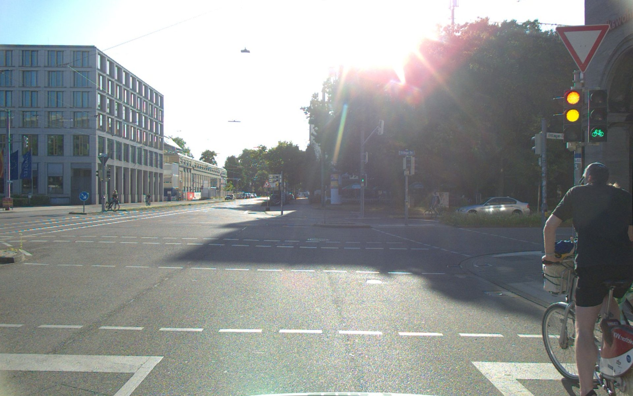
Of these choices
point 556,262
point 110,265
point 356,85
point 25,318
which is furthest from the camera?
point 356,85

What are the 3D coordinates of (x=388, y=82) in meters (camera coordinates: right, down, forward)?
(5.53, -8.85, 44.11)

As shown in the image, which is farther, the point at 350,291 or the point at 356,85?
the point at 356,85

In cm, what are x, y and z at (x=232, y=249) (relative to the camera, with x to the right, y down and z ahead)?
(-253, 149, 1511)

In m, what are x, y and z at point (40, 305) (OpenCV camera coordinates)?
(-3.88, 1.46, 7.36)

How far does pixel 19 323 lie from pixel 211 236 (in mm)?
12597

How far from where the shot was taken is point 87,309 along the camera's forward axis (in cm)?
717

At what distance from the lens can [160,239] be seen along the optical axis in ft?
58.2

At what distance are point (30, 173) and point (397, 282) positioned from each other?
77220mm

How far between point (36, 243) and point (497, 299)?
44.5 feet

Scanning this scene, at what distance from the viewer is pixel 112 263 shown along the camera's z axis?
11658 mm

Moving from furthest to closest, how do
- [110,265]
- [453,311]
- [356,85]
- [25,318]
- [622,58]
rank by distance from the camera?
1. [356,85]
2. [622,58]
3. [110,265]
4. [453,311]
5. [25,318]

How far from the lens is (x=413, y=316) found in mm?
7142

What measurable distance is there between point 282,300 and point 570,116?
531cm

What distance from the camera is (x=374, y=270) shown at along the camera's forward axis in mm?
11526

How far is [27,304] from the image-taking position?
293 inches

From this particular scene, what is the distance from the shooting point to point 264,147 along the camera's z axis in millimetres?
79218

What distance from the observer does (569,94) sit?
8.46m

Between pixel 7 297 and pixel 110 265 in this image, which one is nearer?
pixel 7 297

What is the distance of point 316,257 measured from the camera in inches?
541

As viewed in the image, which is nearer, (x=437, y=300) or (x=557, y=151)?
(x=437, y=300)

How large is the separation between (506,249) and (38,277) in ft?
41.2

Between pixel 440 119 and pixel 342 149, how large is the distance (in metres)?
11.9
